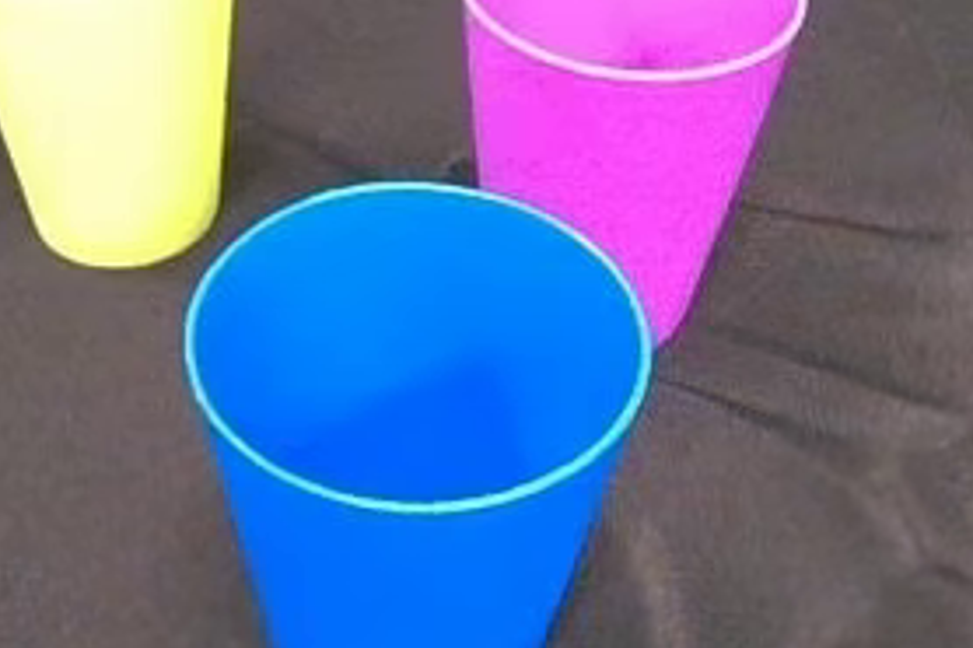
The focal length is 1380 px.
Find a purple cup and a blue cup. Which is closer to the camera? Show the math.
Purple cup: at (628, 22), depth ~ 29.4 cm
Blue cup: at (418, 359), depth ~ 23.2 cm
Compare the depths: 23.2 < 29.4
Closer to the camera: blue cup
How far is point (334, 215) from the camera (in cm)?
21.3
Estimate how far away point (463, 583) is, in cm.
18.4
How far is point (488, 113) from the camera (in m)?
0.265
